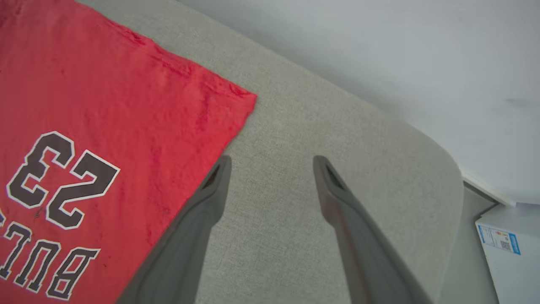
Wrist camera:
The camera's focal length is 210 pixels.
1. Range to the grey fabric cushion at (295, 127)? Roughly is fine.
0.28 m.
2. What distance is there between pixel (389, 193) and the grey fabric cushion at (295, 127)? Roughly is fine.
0.17 m.
3. Which has the lower depth value, pixel (329, 88) or pixel (42, 225)?
Pixel (42, 225).
4. Give the depth of pixel (319, 226) relative to the camera. Roughly is fine.
0.26 m.
5. Need the closer of pixel (209, 212) and pixel (87, 289) to the camera.
Pixel (209, 212).
6. depth from camera for pixel (389, 193)
Roughly is fine.
0.29 m.
7. Could you work out the distance between pixel (42, 225) and pixel (329, 88)? Roughly is fine.
0.39 m.
8. Distance of pixel (403, 138) from the lens? Roughly is fine.
0.32 m.
